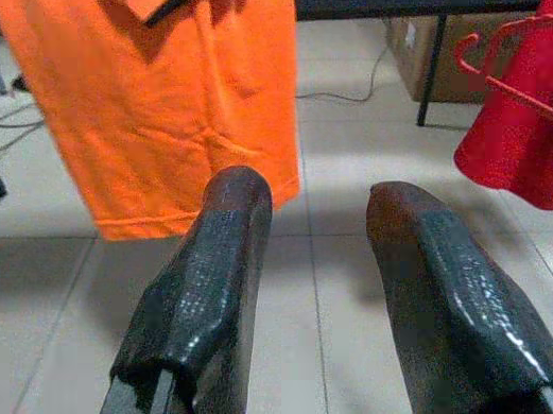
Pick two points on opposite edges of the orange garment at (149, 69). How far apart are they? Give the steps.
Actual size ≈ 22.0 cm
Edge pixels: (23, 72), (294, 67)
Apparent size = √((294 − 23)² + (72 − 67)²) = 271 px
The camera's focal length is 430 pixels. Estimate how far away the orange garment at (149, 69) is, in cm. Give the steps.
Distance from the camera = focal length × actual size / apparent size = 430 × 22.0 / 271 = 34.9 cm
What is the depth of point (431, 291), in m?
0.066
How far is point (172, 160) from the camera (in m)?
0.378
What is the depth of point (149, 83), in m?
0.335
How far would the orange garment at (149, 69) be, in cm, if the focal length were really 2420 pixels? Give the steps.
Distance from the camera = focal length × actual size / apparent size = 2420 × 22.0 / 271 = 196.5 cm
